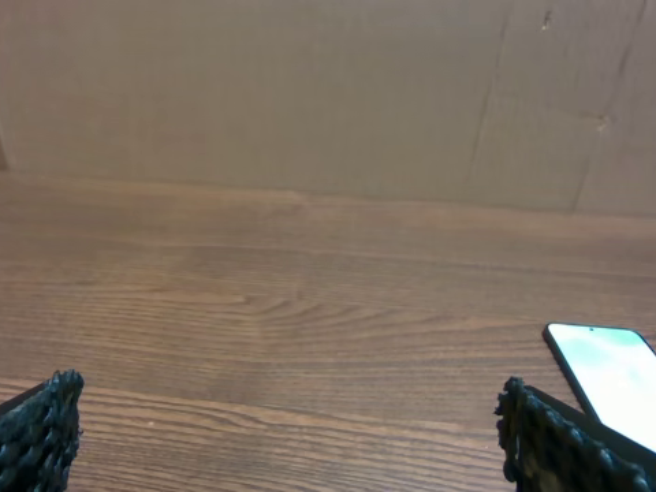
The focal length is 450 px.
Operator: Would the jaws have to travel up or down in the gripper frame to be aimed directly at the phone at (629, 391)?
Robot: down
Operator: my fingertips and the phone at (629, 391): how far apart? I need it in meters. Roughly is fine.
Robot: 0.33 m
